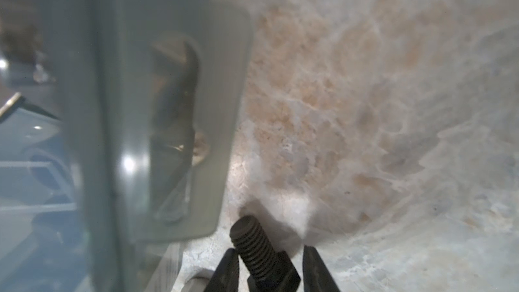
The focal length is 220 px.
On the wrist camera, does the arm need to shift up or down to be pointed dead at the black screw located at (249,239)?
Up
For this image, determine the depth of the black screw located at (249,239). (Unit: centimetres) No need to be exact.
Around 9 cm
